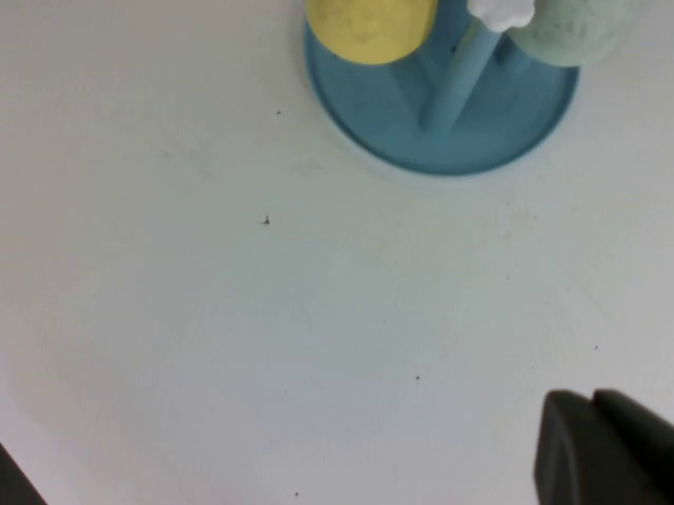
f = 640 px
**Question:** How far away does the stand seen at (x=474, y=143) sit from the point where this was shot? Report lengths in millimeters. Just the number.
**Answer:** 434

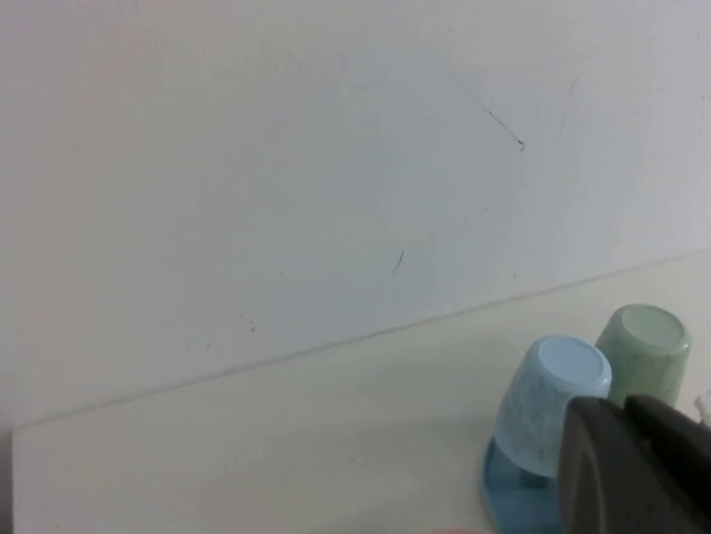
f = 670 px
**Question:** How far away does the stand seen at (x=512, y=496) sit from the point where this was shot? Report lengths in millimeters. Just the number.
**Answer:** 551

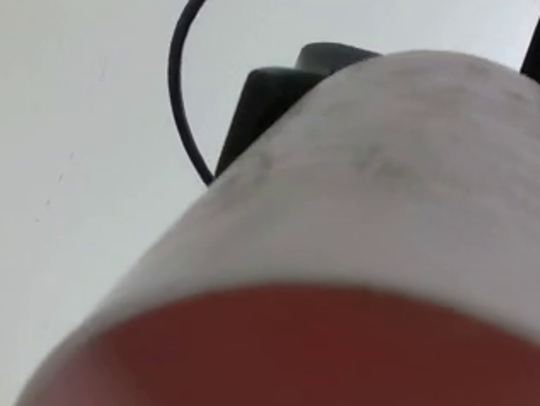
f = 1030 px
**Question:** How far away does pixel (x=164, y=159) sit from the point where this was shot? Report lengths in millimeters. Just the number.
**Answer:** 782

